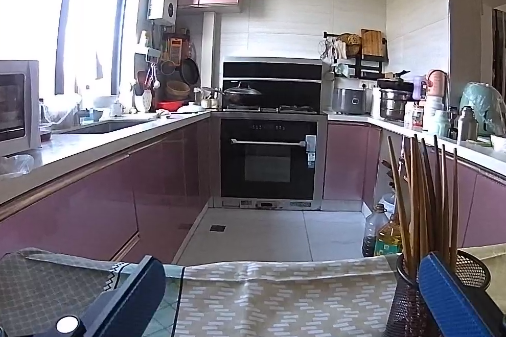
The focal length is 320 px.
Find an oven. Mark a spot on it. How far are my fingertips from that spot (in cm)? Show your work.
Where the fingertips would meet: at (291, 249), depth ≈ 13.1 cm
Oven: at (271, 155), depth ≈ 242.4 cm
Forward = object depth - fingertip depth = 242.4 - 13.1 = 229.3 cm
Right of the fingertips ≈ -15.8 cm
Down from the fingertips ≈ -12.2 cm
Straight-line distance = √(forward² + right² + down²) = √(229.3² + (-15.8)² + (-12.2)²) = 230.2 cm
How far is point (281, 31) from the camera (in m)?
2.712
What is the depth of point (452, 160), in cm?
117.5
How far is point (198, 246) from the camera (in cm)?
185.6
